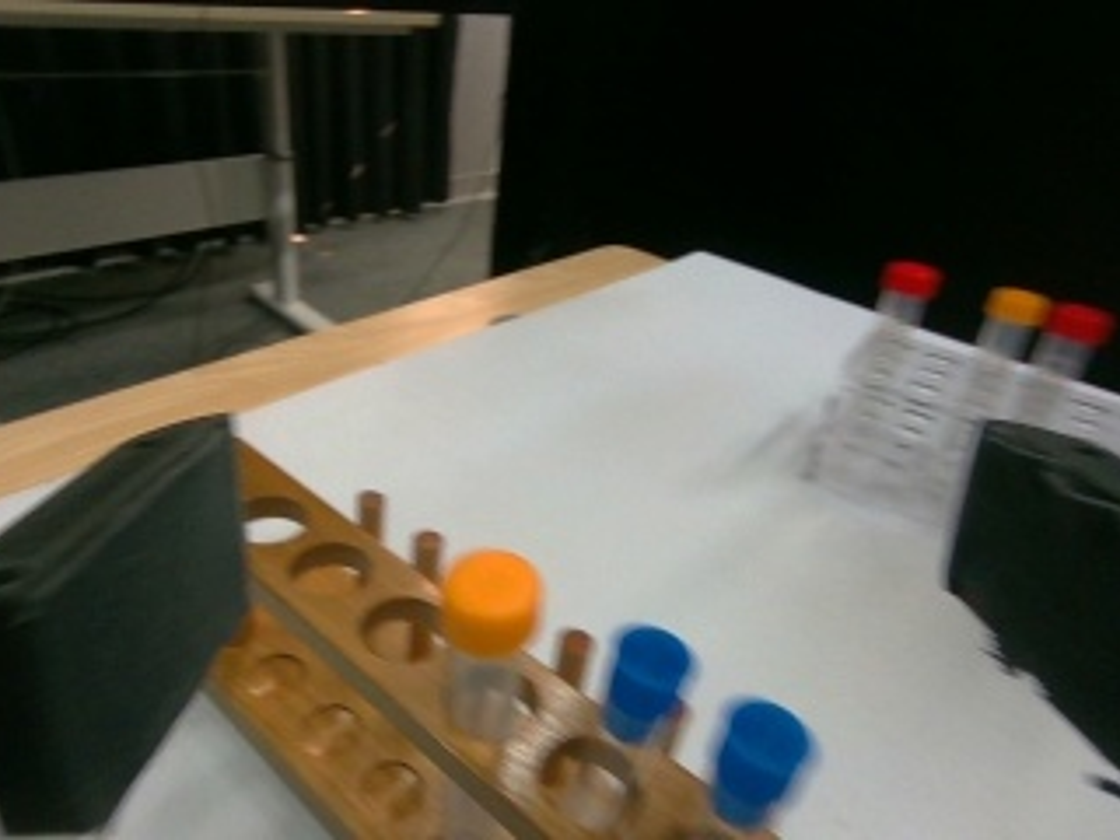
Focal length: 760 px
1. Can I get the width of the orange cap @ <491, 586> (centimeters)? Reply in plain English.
It's about 1.9cm across.
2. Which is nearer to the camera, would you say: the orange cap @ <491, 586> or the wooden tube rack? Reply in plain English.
The orange cap is the nearer one.
